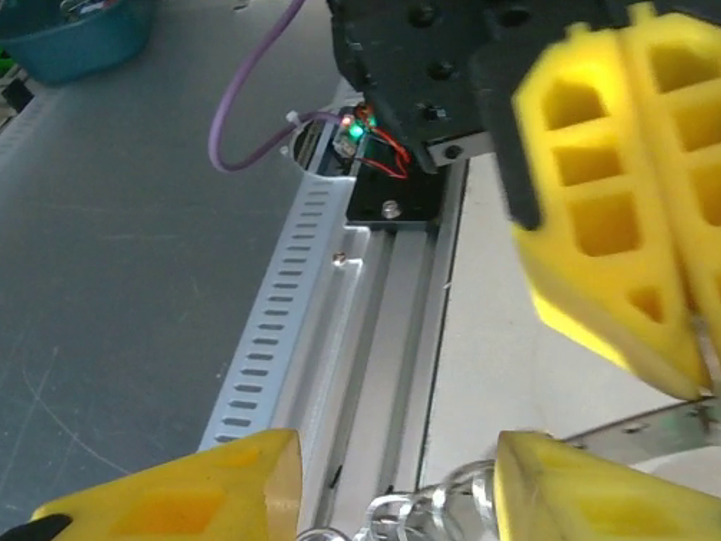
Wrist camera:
Check: the point at [379, 105] nearer than 20 centimetres to camera? Yes.
Check: the metal rail at [366, 326] nearer than 57 centimetres to camera? Yes.
Check: the point at [76, 56] nearer than 40 centimetres to camera? No.
Check: the point at [720, 436] nearer than 16 centimetres to camera? Yes.
Check: the point at [594, 412] nearer than 14 centimetres to camera? No.
Check: the point at [523, 177] nearer than 20 centimetres to camera? Yes.
